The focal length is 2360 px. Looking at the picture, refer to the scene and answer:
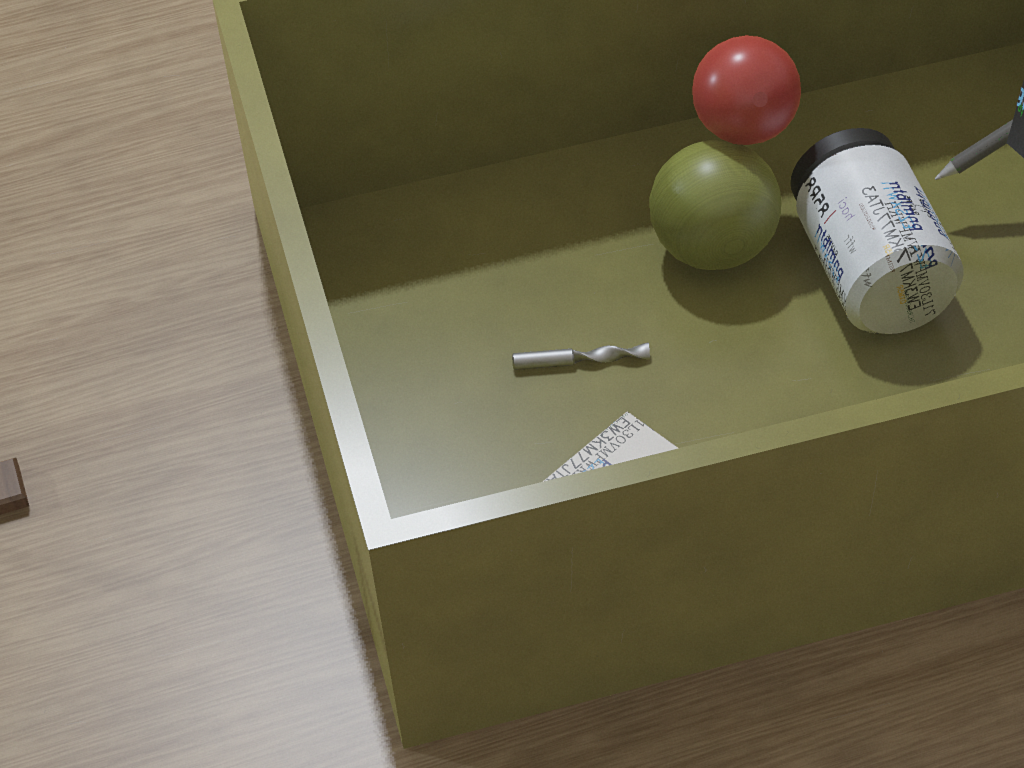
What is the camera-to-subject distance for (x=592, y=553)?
1103 mm

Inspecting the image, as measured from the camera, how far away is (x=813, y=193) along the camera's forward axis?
4.398 ft

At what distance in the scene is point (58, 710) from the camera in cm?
121.2

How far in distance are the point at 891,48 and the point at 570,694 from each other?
500 mm

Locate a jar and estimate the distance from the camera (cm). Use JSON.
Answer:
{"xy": [875, 232], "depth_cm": 129.9}

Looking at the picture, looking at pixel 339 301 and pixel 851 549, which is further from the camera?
pixel 339 301

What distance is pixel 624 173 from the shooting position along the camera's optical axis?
4.707 feet

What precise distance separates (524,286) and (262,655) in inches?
11.24

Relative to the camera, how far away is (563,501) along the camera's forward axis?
3.501ft

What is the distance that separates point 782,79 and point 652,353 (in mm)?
170

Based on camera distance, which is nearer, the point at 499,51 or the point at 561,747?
the point at 561,747

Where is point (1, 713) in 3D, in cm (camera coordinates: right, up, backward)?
(-26.3, -16.9, -121.3)

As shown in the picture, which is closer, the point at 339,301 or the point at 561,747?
the point at 561,747

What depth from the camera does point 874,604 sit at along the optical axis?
120.1cm

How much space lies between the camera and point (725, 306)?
1360mm

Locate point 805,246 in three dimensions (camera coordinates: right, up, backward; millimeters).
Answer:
(173, 81, -1387)

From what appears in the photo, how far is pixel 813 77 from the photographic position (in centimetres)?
146.4

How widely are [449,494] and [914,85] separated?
1.378 feet
